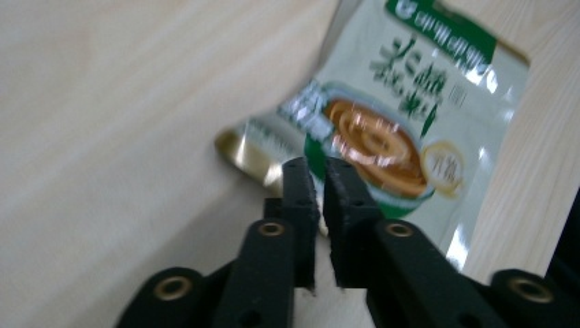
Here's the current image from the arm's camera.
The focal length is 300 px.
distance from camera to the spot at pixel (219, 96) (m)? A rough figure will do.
0.15 m
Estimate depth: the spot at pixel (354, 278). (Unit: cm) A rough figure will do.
8 cm
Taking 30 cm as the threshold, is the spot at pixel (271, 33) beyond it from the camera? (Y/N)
N
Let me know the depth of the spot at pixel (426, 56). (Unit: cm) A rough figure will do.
17 cm
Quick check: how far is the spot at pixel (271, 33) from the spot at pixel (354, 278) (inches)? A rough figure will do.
6 in
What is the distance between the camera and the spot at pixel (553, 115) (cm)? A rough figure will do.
19 cm
